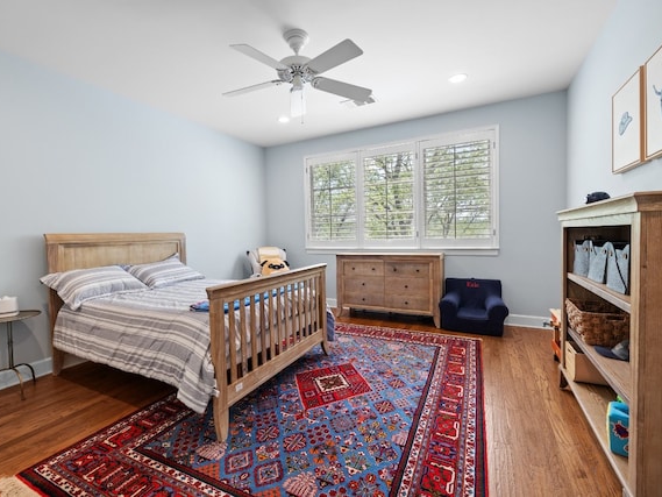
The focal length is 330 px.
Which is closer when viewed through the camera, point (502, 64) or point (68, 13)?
point (68, 13)

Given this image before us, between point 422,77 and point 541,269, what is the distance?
8.19ft

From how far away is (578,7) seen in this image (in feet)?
7.42

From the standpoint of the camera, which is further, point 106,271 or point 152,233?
point 152,233

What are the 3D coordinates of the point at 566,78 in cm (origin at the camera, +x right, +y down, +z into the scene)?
(232, -168, 333)

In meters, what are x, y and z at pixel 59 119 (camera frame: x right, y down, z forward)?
(-2.43, -1.16, 2.81)

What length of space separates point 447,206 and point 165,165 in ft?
11.4

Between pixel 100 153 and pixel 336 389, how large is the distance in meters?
3.14

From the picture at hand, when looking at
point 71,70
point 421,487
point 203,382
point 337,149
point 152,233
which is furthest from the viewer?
point 337,149

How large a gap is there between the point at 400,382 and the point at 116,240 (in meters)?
2.99

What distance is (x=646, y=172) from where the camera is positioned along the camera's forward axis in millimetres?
1917

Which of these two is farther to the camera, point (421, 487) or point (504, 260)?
point (504, 260)

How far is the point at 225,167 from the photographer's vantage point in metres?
4.68

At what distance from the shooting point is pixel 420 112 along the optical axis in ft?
13.4

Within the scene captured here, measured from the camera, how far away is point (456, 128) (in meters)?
4.09

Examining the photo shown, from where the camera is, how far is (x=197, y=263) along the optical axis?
4.24 metres

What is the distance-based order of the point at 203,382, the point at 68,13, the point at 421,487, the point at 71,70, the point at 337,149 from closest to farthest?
1. the point at 421,487
2. the point at 203,382
3. the point at 68,13
4. the point at 71,70
5. the point at 337,149

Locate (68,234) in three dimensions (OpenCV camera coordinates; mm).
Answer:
(-2348, -124, 2802)

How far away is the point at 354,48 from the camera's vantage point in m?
1.98

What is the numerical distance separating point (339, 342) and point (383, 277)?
116 centimetres

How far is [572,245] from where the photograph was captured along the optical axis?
2301 millimetres

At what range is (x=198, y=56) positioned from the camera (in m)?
2.64

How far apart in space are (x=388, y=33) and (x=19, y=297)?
11.8 feet
